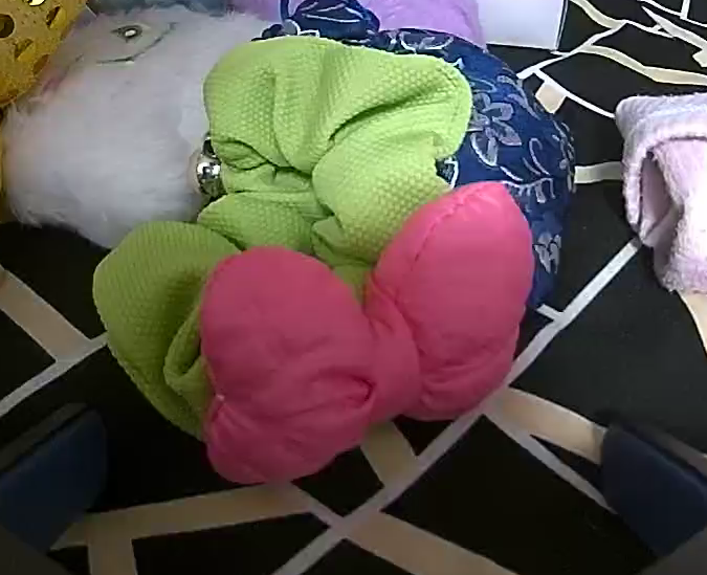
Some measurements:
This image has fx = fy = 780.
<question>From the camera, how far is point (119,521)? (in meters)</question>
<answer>0.142</answer>
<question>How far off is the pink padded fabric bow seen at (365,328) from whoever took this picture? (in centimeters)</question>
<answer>13.2</answer>
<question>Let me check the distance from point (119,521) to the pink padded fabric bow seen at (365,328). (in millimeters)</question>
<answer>61</answer>
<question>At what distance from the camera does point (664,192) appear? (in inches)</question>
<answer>7.4</answer>
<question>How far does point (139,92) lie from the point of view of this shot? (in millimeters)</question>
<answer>192</answer>
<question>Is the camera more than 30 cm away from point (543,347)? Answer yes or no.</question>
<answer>No</answer>
